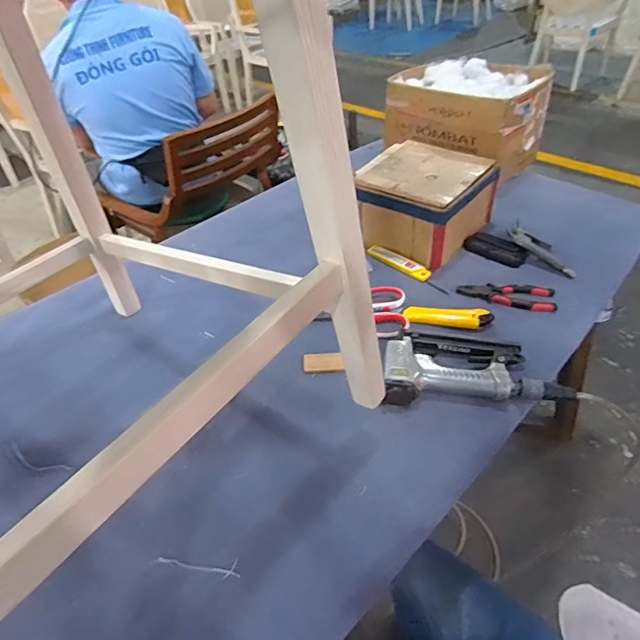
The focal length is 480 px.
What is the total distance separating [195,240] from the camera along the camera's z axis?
102.5 cm

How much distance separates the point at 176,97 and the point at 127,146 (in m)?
0.23

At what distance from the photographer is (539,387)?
0.64m

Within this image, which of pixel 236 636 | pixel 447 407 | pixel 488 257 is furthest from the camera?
pixel 488 257

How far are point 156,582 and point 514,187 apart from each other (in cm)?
102.9

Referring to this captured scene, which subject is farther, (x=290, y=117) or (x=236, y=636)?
(x=236, y=636)

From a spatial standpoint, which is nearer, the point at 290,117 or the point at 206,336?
the point at 290,117

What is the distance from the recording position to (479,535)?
4.085ft

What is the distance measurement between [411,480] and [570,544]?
910 millimetres

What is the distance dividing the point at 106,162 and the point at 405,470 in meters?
1.50

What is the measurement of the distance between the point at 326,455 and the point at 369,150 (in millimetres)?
980

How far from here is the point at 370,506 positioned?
1.795 ft

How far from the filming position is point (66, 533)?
0.29 metres

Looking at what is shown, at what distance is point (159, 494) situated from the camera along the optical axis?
0.57 meters

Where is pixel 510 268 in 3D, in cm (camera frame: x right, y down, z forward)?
(34.3, -9.3, 85.8)

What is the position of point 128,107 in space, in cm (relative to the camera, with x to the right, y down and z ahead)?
(-61.2, -67.8, 152.2)

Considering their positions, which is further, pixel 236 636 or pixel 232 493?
pixel 232 493

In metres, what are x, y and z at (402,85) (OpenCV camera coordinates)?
(0.185, -0.527, 1.072)

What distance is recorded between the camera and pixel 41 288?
1.62 metres

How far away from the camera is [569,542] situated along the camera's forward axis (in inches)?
48.26

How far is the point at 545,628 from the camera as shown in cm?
61.8

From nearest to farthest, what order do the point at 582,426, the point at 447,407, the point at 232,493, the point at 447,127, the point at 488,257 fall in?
the point at 232,493 → the point at 447,407 → the point at 488,257 → the point at 447,127 → the point at 582,426

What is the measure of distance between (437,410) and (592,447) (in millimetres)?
1059
